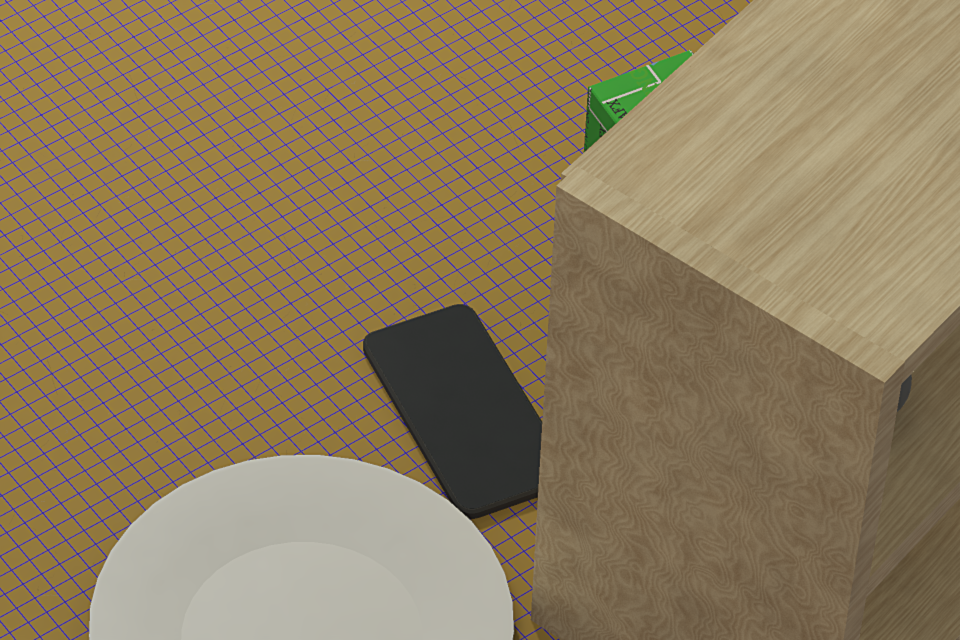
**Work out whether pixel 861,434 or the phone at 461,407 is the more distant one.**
The phone at 461,407

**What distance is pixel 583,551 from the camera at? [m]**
About 2.05 m

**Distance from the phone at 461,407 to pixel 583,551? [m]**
About 0.19 m

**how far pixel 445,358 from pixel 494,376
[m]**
About 0.03 m

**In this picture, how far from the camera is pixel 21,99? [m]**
About 2.38 m

